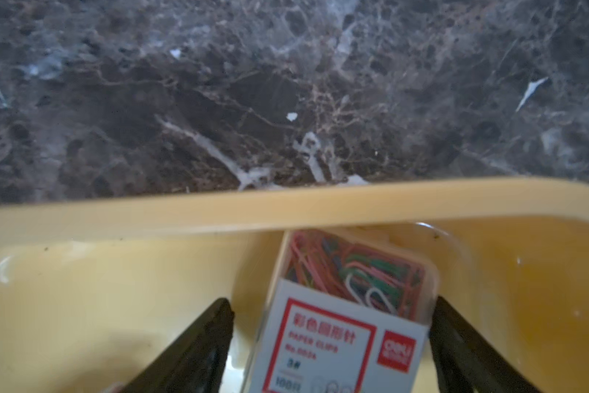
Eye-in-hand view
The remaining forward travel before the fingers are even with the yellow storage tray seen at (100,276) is 0.009 m.
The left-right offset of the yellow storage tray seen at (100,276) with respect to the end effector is 0.095 m left.
